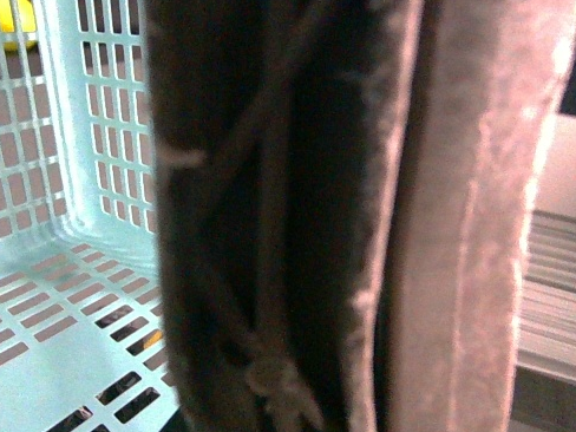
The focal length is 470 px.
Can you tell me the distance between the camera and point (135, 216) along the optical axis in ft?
1.125

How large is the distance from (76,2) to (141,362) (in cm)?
22.1

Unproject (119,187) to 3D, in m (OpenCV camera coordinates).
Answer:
(-0.134, -0.023, 0.369)

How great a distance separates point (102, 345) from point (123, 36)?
182 millimetres

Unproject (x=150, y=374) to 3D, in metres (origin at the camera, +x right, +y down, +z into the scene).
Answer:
(-0.073, 0.084, 0.247)

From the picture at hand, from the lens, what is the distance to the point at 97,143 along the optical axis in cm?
36.2

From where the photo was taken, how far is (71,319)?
27.7 cm

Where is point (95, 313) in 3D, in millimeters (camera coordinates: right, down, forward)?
(-117, 59, 281)

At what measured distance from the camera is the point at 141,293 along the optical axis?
0.985ft

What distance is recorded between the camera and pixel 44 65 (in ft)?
0.960

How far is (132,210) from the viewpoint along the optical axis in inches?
13.43

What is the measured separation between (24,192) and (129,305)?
126mm

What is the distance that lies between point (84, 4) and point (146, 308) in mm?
208

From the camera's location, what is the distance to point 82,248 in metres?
0.336

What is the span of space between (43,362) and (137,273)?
0.087m

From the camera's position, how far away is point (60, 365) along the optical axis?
24.8cm

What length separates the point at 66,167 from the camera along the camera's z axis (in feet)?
1.094
